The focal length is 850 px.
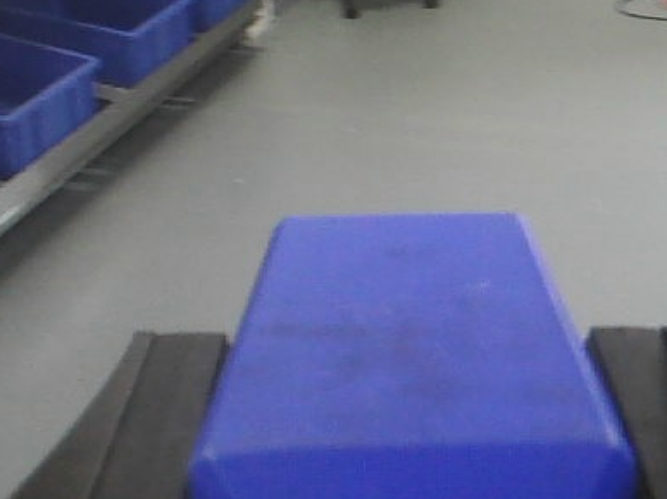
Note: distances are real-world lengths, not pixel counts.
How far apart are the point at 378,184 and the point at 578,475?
2.106m

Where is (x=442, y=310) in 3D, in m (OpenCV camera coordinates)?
(0.013, 0.007, 0.101)

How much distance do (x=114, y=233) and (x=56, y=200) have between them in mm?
262

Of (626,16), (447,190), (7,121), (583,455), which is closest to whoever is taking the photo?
(583,455)

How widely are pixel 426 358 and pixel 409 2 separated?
3430 millimetres

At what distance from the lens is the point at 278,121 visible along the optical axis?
2551 mm

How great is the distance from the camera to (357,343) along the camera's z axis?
9.7 cm

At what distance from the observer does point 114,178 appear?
2.345 meters

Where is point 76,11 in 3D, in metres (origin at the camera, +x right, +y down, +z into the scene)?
(-0.773, -0.724, 2.597)

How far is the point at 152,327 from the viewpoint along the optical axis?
1758 millimetres

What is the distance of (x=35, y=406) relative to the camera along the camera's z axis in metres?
1.643

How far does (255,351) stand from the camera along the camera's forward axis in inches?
3.84

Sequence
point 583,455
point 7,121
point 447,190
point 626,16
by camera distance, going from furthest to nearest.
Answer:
point 626,16 > point 447,190 > point 7,121 > point 583,455

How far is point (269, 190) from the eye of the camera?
2.205m

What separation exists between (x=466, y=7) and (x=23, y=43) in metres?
1.753

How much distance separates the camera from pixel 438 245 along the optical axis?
0.114m

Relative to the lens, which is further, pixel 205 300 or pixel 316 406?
pixel 205 300

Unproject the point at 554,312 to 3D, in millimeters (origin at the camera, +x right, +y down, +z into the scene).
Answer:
(26, 8, 101)

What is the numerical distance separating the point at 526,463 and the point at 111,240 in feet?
6.831

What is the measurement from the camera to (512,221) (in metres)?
0.117

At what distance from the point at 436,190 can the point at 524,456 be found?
2061 millimetres

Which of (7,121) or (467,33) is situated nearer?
(7,121)

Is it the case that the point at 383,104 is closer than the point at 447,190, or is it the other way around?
the point at 447,190
